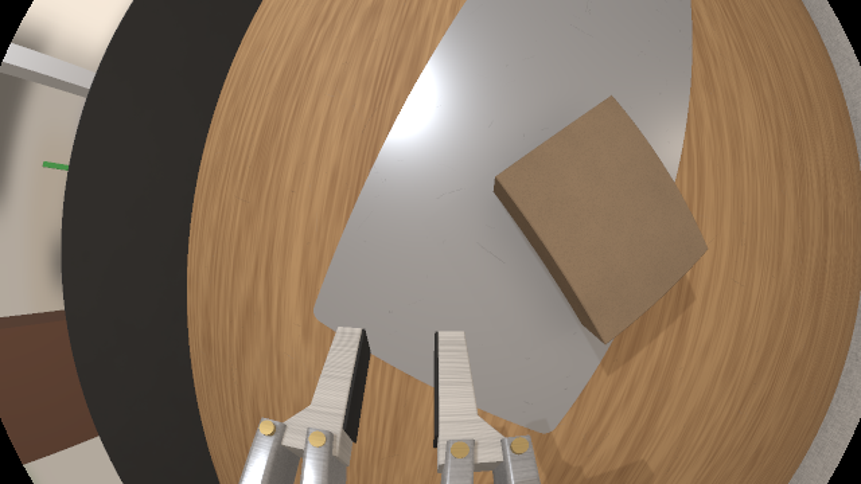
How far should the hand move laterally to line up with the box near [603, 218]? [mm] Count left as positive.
-107
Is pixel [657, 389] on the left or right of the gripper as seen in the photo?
right
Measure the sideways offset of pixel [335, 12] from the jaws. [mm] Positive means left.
+98
